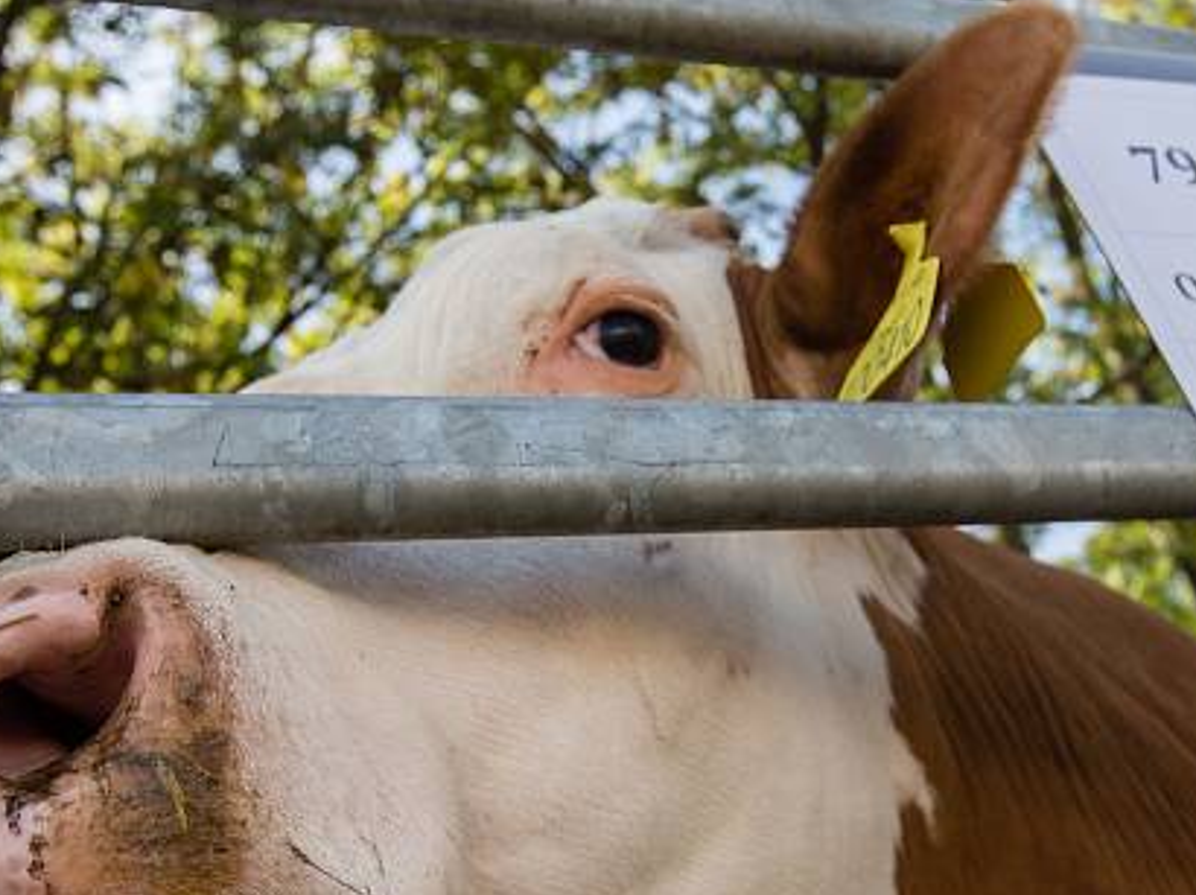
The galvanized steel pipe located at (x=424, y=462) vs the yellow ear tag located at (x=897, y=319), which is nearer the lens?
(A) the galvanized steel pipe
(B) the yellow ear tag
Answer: A
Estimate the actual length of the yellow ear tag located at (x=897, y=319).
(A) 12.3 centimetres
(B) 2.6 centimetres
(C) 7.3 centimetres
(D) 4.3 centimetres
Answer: C
